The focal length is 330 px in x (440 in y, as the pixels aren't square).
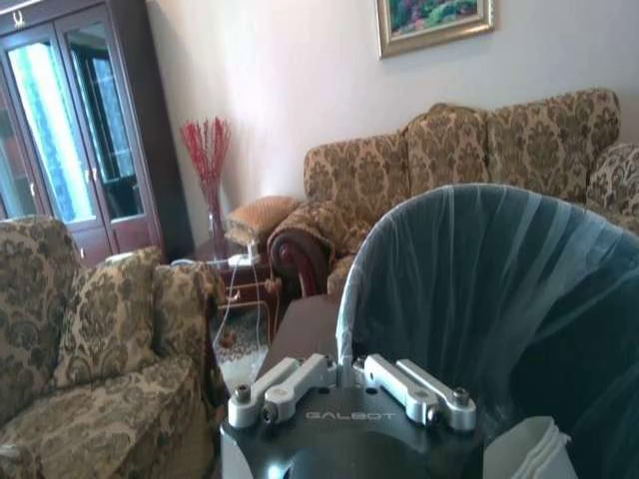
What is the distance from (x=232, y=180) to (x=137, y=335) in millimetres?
1648

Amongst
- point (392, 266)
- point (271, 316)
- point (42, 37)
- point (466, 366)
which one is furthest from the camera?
point (42, 37)

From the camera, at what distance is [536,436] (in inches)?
10.37

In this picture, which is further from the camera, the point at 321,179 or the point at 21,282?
the point at 321,179

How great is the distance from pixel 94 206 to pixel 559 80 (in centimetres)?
356.9

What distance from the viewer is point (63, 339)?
4.393ft

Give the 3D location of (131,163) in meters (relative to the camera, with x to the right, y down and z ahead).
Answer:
(-1.477, -0.451, 2.479)

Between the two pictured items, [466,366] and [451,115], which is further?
[451,115]

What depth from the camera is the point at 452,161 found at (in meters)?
2.201

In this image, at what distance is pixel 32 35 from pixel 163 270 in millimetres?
2046

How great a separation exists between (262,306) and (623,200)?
6.883ft

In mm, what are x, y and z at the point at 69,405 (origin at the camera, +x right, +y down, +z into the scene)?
(-916, 445, 1159)

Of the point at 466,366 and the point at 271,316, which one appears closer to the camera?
the point at 466,366

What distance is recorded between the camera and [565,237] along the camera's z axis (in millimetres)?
243

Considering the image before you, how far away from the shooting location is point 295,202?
245.5cm

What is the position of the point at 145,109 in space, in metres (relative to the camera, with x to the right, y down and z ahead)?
(-1.369, -0.761, 2.479)

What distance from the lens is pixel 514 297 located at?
0.261 meters

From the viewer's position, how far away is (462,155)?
219.1 centimetres

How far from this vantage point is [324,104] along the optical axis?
8.428ft

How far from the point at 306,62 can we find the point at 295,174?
660mm

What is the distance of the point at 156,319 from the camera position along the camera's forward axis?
1.385m

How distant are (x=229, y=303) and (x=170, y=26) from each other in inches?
72.28

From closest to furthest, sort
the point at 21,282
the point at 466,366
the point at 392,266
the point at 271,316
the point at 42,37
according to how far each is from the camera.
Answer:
the point at 392,266 → the point at 466,366 → the point at 21,282 → the point at 271,316 → the point at 42,37
